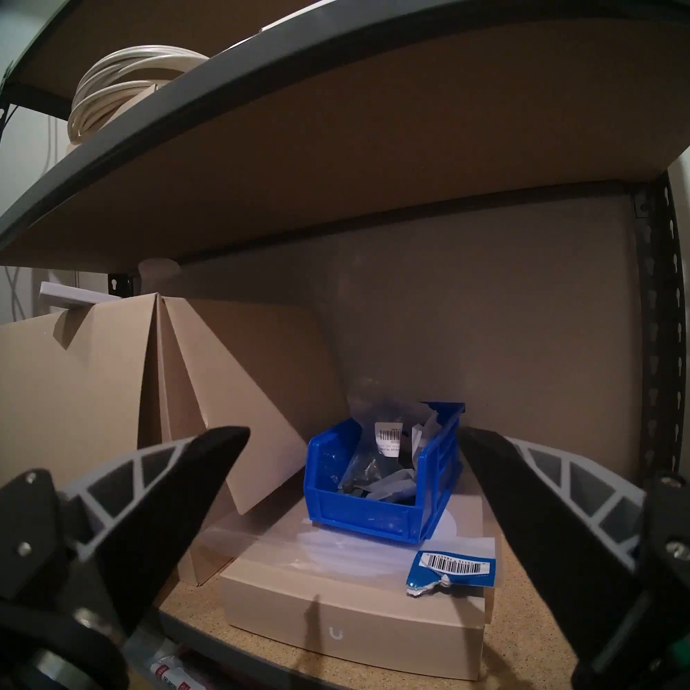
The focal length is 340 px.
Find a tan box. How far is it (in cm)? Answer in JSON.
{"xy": [304, 588], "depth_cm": 20.6}
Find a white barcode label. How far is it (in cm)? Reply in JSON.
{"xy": [436, 561], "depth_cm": 21.6}
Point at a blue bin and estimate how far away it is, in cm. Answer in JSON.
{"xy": [390, 521], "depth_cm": 24.7}
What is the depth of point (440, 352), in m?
0.45
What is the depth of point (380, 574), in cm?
21.5
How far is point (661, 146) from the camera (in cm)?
24.0
